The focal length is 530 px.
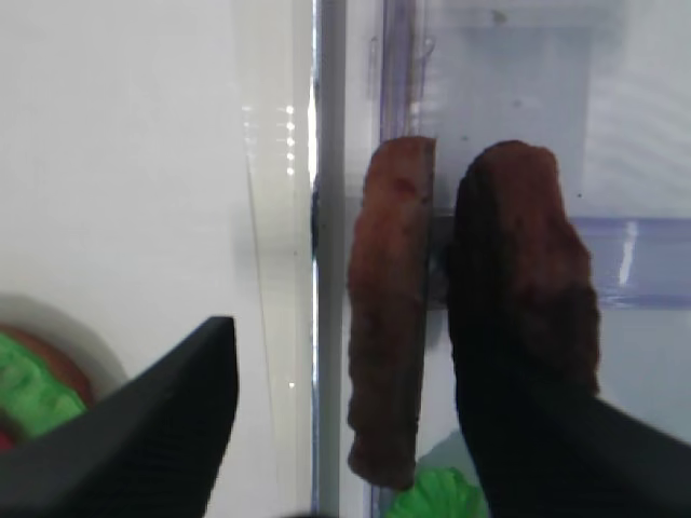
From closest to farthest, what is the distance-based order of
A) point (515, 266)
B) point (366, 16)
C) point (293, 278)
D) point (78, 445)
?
point (78, 445) < point (515, 266) < point (366, 16) < point (293, 278)

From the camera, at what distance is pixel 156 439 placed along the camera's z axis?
75mm

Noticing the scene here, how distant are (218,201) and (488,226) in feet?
0.344

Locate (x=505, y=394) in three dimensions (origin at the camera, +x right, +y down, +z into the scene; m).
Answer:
(0.027, 0.026, 0.092)

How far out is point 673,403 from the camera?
211mm

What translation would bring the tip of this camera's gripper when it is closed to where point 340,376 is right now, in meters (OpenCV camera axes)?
(-0.003, 0.028, 0.089)

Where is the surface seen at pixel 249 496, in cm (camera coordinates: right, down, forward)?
(-4.2, 10.8, 22.5)

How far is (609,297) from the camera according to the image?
0.200 m

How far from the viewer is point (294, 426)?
0.216 metres

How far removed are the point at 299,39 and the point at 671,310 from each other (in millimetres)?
169

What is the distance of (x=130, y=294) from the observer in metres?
0.203

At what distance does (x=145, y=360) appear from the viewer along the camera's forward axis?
0.687ft

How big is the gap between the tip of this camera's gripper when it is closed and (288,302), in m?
0.083

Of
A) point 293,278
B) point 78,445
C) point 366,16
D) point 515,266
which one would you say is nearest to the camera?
point 78,445

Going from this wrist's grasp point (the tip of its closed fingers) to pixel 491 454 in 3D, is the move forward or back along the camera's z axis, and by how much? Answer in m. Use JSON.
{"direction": "back", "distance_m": 0.022}

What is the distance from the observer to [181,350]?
0.100 meters

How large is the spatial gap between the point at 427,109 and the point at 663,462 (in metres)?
0.141

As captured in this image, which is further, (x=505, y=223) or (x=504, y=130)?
(x=504, y=130)

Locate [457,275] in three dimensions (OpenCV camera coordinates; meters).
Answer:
(0.036, 0.011, 0.176)

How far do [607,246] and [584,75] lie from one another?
6.2cm

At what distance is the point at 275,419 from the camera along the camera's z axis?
0.215m

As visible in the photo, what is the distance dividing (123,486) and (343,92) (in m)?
0.147

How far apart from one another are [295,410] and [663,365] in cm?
14.6

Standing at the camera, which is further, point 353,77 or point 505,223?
point 353,77

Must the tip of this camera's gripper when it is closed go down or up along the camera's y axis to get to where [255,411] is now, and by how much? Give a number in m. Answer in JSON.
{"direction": "down", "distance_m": 0.044}

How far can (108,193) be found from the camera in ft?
0.634
